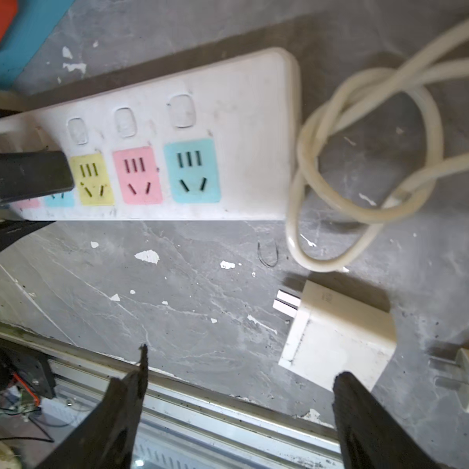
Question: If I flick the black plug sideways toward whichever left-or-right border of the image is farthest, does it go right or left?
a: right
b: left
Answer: a: right

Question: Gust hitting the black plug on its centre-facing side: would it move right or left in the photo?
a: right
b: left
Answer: b: left

